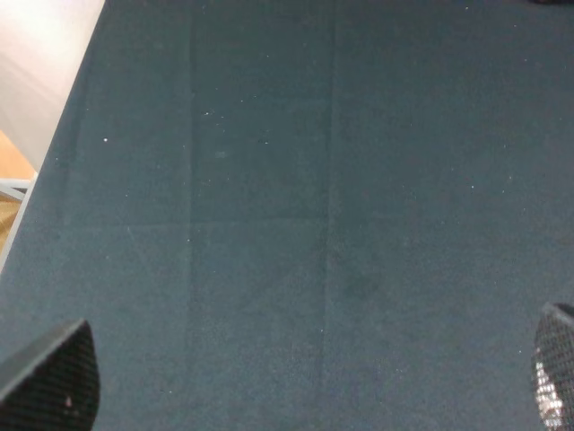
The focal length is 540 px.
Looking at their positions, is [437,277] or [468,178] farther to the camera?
[468,178]

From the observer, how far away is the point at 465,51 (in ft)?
1.528

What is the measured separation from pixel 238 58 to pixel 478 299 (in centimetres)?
28.3

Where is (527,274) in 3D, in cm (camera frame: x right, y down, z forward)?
(15.9, 4.1, 36.3)

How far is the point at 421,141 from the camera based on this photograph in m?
0.423

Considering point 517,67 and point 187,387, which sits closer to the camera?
point 187,387

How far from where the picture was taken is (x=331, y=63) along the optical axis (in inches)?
18.53

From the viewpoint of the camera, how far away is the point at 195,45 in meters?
0.493

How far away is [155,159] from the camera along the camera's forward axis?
1.413ft

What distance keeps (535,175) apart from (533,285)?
0.087 metres

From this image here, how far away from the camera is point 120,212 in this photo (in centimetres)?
40.8

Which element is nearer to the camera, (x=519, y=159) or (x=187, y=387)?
(x=187, y=387)

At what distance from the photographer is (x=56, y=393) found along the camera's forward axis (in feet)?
0.310

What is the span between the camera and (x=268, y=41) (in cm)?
48.8

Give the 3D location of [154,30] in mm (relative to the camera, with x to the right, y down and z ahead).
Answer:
(-121, -167, 506)

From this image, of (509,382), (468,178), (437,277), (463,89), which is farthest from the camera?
(463,89)

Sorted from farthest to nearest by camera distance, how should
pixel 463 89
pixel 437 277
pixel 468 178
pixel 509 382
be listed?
pixel 463 89 → pixel 468 178 → pixel 437 277 → pixel 509 382

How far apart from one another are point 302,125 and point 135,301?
0.611 feet

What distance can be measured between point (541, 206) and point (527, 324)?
0.293ft

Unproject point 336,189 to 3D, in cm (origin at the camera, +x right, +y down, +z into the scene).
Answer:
(3.8, -1.7, 40.6)

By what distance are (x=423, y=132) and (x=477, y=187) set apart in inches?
2.41

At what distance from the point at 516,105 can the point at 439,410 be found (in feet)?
0.808

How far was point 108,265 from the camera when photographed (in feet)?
1.268
